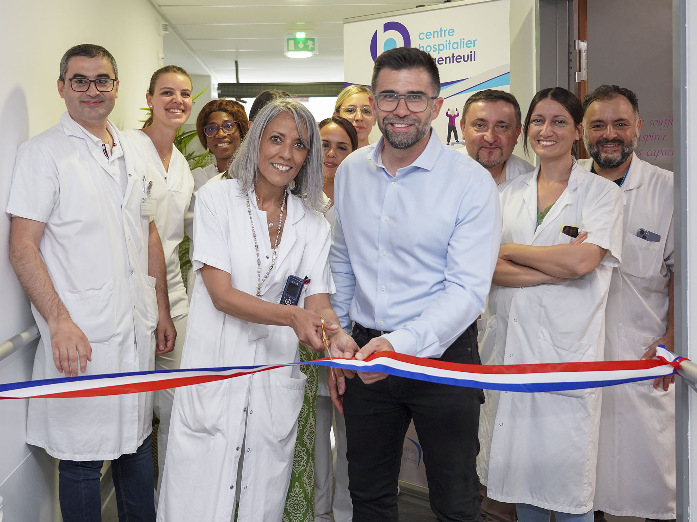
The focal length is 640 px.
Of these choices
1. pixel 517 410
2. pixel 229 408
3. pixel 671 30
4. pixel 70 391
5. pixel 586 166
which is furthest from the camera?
pixel 671 30

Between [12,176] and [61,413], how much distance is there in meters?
0.92

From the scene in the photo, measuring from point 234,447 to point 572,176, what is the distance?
1.73 metres

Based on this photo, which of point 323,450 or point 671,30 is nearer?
point 323,450

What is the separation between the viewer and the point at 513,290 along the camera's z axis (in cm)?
268

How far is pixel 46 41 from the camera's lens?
2868mm

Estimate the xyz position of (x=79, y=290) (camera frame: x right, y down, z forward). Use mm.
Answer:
(-1038, 115, 2466)

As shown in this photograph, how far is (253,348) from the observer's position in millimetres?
2281

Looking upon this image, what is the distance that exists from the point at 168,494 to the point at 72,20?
2.52 meters

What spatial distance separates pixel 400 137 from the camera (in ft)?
7.11

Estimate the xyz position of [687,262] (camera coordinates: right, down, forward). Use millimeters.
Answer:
(980, 3, 1840)

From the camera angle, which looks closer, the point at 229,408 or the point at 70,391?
the point at 70,391

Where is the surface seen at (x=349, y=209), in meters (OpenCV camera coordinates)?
(0.01, -0.19, 2.35)

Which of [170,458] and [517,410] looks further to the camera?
[517,410]

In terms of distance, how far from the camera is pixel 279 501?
90.5 inches

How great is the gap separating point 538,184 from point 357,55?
203 centimetres

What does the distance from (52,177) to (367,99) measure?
1.91 meters

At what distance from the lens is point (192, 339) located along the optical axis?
2245 millimetres

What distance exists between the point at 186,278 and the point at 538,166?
2331 mm

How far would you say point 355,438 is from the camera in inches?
90.0

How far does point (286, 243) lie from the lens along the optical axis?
2.32 metres

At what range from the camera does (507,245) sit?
8.67 feet

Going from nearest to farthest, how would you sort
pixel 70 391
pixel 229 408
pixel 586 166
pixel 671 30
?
pixel 70 391 < pixel 229 408 < pixel 586 166 < pixel 671 30
